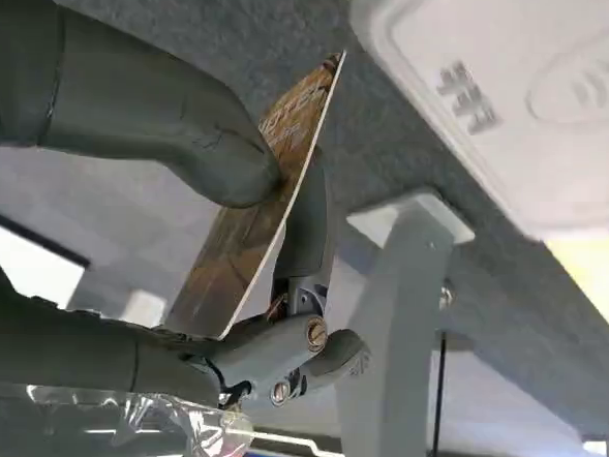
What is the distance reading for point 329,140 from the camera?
4.469ft

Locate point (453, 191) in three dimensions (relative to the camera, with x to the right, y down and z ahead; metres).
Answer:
(0.457, -0.113, 1.430)

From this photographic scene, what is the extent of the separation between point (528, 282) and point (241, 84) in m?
1.309

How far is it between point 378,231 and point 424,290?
30.7 centimetres

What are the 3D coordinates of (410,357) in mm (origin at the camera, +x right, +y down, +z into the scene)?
(295, 362, 1274)

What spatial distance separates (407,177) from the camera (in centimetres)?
142.1

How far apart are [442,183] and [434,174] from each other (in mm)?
49

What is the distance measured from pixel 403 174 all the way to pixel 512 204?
1282 millimetres

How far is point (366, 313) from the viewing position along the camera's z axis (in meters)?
1.336

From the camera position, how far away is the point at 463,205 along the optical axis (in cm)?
147.5

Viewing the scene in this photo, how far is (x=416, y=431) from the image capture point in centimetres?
119.4

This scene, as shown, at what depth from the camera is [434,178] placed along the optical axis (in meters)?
1.401

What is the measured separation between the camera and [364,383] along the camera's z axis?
47.86 inches

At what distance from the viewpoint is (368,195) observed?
1.543 m
